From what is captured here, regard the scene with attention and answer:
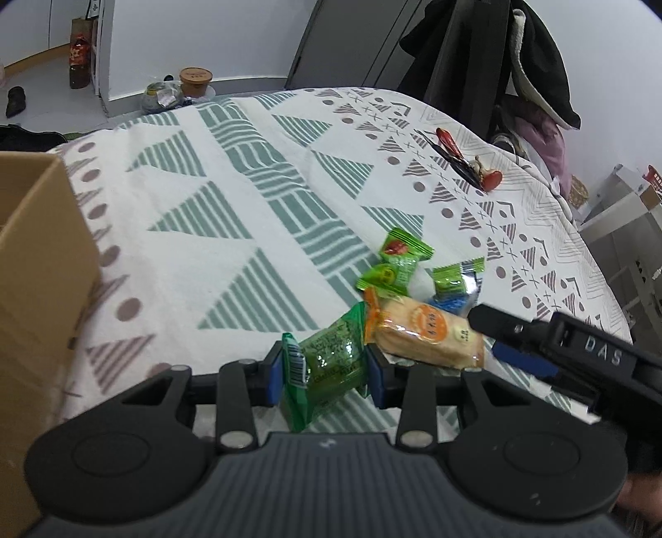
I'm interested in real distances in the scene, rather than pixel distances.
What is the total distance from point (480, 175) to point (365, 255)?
11.97 inches

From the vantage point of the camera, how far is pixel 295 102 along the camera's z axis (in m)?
0.366

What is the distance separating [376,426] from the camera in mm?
172

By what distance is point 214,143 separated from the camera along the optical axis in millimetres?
274

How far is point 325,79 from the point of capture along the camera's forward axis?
125.3 centimetres

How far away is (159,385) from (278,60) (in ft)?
5.306

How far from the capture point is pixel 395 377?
0.102m

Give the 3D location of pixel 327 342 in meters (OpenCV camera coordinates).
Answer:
(0.000, 0.031, 0.139)

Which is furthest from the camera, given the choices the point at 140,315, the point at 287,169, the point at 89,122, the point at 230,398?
the point at 89,122

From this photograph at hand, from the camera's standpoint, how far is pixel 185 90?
0.941m

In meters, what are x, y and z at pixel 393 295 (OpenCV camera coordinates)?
(0.047, 0.014, 0.215)

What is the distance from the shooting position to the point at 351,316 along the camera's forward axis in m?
0.149

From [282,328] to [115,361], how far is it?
0.353 ft

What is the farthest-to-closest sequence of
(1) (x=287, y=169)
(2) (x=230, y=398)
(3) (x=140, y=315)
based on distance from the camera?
(1) (x=287, y=169)
(3) (x=140, y=315)
(2) (x=230, y=398)

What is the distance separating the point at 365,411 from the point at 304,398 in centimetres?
6.5

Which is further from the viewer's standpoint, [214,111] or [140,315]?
[214,111]

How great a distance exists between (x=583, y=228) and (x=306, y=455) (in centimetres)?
77.3

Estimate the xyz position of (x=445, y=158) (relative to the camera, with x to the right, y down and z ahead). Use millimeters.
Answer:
(183, -180, 427)

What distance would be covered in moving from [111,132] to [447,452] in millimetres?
357

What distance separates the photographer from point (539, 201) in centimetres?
45.1

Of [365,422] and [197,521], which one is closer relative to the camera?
[197,521]

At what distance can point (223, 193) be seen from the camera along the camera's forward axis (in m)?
0.242

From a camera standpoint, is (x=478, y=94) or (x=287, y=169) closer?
(x=287, y=169)
